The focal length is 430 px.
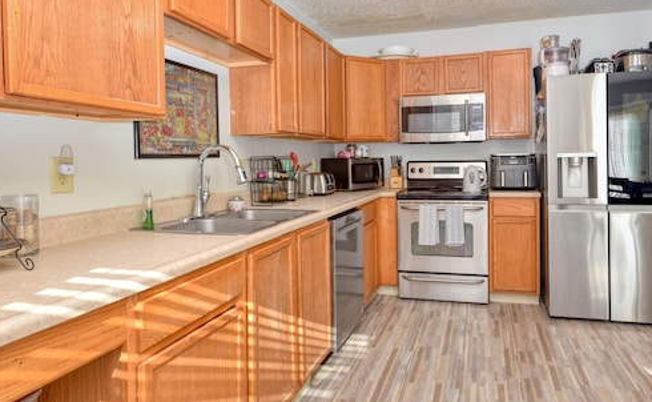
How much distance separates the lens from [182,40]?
6.75 ft

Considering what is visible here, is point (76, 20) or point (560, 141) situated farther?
point (560, 141)

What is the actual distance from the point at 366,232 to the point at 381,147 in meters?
1.27

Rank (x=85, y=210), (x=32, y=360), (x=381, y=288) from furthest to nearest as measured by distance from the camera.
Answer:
(x=381, y=288)
(x=85, y=210)
(x=32, y=360)

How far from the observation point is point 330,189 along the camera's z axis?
3.49 m

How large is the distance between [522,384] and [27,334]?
6.89 feet

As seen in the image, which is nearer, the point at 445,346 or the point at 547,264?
the point at 445,346

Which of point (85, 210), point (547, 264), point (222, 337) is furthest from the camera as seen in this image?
point (547, 264)

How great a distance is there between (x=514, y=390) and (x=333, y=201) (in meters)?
1.52

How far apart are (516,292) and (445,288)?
22.2 inches

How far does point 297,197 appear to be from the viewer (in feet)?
10.5

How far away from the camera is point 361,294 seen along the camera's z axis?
3.01 meters

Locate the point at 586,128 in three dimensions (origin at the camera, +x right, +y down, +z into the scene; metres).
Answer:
(1.78, -0.50, 2.81)

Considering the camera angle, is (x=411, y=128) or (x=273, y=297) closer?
(x=273, y=297)

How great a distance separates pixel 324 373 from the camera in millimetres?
2341

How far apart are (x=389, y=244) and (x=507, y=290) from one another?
1.02 metres

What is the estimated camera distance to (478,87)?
3644mm

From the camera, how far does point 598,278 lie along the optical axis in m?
2.88

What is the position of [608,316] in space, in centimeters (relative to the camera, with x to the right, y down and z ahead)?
(197, 80, 287)

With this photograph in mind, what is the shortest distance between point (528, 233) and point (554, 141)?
0.77m

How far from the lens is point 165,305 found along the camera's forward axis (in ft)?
3.91

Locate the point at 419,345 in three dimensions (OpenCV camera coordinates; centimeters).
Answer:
(58, 89, 265)

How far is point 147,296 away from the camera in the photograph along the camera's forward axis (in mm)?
1140
